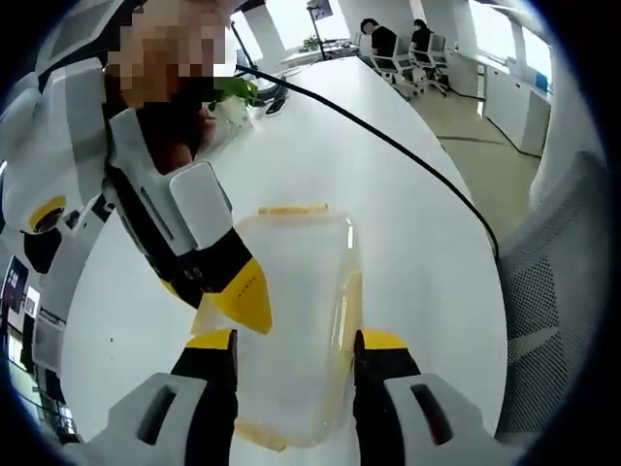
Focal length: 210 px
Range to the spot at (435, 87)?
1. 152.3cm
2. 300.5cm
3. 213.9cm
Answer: 3.
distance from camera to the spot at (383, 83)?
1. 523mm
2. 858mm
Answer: 1.
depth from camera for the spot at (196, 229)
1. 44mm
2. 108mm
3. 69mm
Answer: 3.
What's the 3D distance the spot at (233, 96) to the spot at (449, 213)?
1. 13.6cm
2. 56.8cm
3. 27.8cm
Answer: 2.
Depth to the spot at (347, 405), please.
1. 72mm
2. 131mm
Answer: 2.
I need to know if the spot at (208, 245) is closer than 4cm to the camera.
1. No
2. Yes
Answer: 1.
